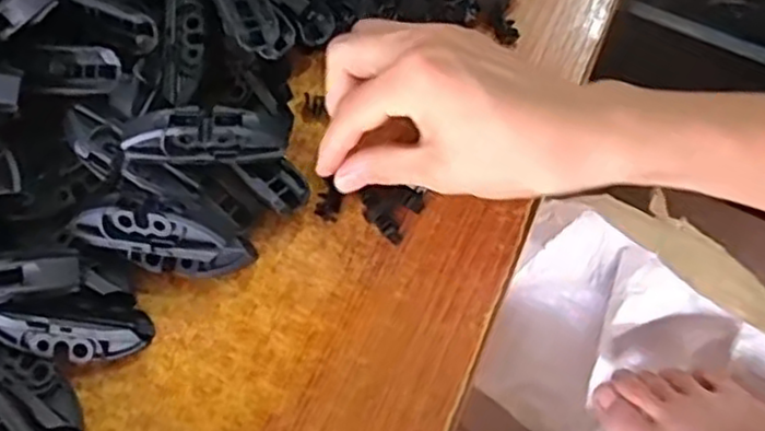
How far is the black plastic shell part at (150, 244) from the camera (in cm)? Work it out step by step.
Edges: (68, 226), (256, 259)
True size ≈ 8.5 cm
Size in the image = √((256 − 68)² + (259 − 226)²) = 191 px
Focal length ≈ 740 px
Distance = focal length × true size ÷ size in the image = 740 × 8.5 ÷ 191 = 32.9 cm
